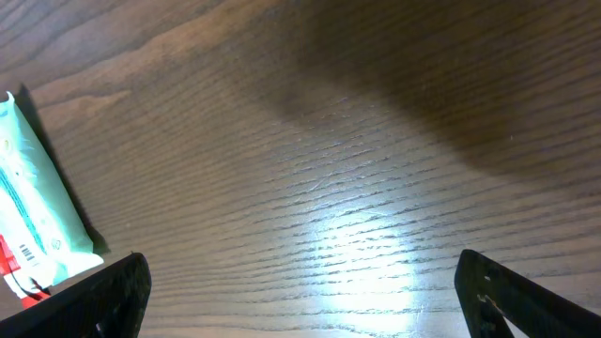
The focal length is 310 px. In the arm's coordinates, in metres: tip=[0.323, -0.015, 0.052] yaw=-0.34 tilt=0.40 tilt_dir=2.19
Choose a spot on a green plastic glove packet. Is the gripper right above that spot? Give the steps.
Green plastic glove packet: pixel (42, 231)
Where the gripper would land: (340, 212)
Error right in the picture ≈ -0.207 m
Error up in the picture ≈ -0.035 m
Picture right, in the arm's axes = (cos(yaw), sin(yaw)) = (cos(-0.34), sin(-0.34)) = (0.943, -0.333)
Picture up, in the arm's axes = (-sin(yaw), cos(yaw)) = (0.333, 0.943)
Move = error right * picture right + error up * picture up = -0.207 * (0.943, -0.333) + (-0.035) * (0.333, 0.943) = (-0.207, 0.036) m
Target = tip + move = (0.323, -0.015) + (-0.207, 0.036) = (0.116, 0.021) m
Length of the move = sqrt((-0.207)^2 + 0.036^2) = 0.210 m
Lined up (within 0.02 m)? 0.210 >= 0.02, so no
